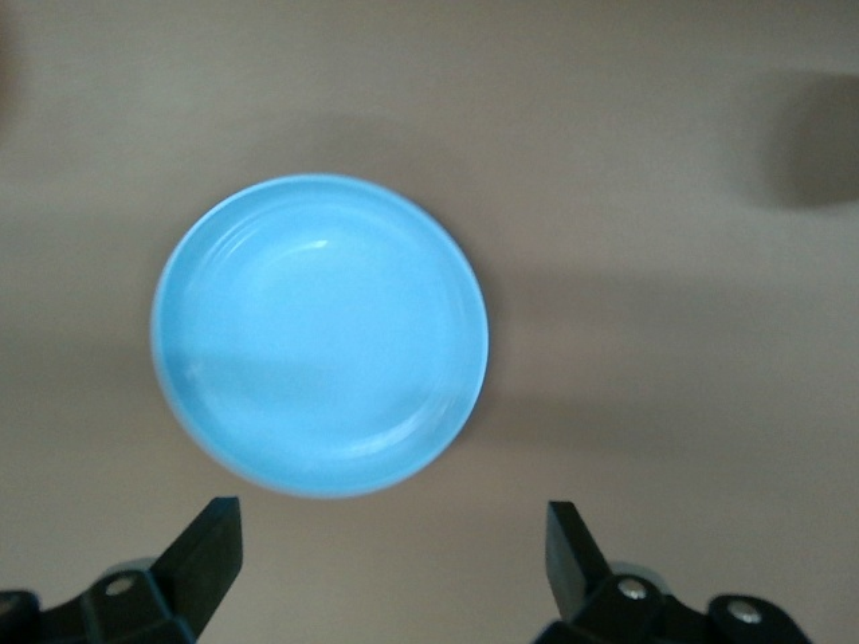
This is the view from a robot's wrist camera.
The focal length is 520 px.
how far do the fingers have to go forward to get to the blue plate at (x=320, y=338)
Roughly 17.2 cm
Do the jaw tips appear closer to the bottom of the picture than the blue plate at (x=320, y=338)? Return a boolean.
True
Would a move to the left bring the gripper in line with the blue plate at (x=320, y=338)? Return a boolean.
True
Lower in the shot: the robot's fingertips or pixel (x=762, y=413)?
The robot's fingertips
